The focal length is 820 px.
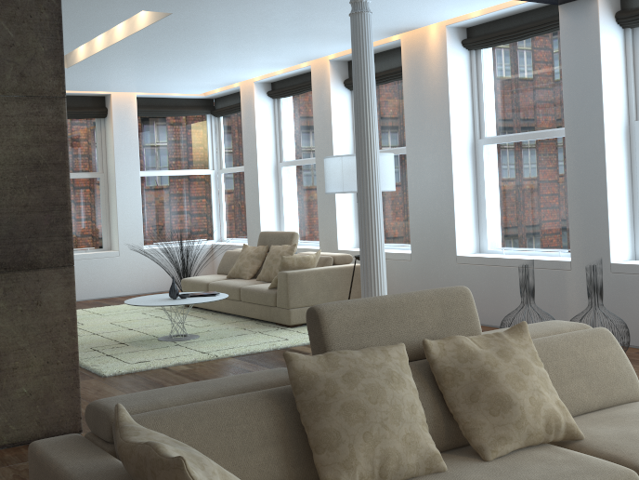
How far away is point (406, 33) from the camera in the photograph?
883 cm

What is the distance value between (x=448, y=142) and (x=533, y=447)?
564 centimetres

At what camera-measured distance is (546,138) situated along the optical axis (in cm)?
782

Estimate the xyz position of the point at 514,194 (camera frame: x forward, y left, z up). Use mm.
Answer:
(8215, -1907, 447)

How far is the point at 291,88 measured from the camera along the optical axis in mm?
11125

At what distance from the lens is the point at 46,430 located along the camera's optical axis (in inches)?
188

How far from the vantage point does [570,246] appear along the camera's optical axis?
23.9ft

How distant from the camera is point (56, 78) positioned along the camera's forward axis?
475 cm

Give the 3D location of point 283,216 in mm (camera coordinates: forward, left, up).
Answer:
(11734, 512, 339)

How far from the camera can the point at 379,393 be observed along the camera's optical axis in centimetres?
282

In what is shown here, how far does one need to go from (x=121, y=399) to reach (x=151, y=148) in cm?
1032

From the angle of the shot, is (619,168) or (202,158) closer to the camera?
(619,168)

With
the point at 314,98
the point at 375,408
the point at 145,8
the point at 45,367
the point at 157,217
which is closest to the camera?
the point at 375,408

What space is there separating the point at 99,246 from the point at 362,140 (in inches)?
294

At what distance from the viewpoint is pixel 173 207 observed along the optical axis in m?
12.9

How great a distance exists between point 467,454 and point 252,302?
610 centimetres

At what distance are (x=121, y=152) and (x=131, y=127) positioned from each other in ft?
1.32

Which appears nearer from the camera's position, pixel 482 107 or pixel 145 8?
pixel 145 8

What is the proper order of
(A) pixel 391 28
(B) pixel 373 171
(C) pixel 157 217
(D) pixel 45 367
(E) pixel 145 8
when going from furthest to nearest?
(C) pixel 157 217 > (A) pixel 391 28 > (E) pixel 145 8 > (B) pixel 373 171 > (D) pixel 45 367

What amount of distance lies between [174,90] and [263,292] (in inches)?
175

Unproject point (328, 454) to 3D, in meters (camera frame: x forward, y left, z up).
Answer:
(2.68, -0.03, -0.68)

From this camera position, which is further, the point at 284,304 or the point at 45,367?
the point at 284,304

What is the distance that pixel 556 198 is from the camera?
7.80 meters
